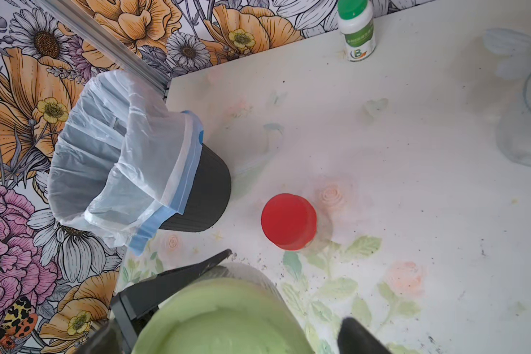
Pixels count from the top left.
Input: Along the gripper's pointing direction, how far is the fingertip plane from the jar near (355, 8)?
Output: 378 millimetres.
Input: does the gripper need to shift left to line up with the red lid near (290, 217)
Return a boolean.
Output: False
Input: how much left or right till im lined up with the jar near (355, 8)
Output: 184 millimetres to the right.
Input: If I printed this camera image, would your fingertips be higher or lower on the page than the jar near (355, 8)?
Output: Lower.
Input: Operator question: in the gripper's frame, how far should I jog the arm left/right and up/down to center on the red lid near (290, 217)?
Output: 76 millimetres to the right, then 82 millimetres down.
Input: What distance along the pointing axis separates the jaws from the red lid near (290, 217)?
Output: 205 millimetres.
